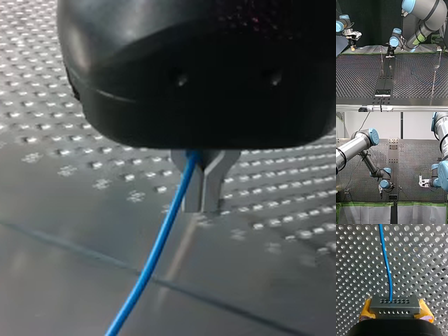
The depth of the spot at pixel column 48, row 194 is 8.3in.
The depth of the spot at pixel column 262, row 254 is 8.9in.
The depth of the spot at pixel column 267, row 264 is 8.7in.
The depth of the spot at pixel column 207, row 231 is 8.9in.
The depth of the spot at pixel column 106, row 297 is 6.6in.
The depth of the spot at pixel column 252, row 318 is 7.2in.
The camera's distance to the spot at pixel column 289, row 246 comes out to 9.4in.
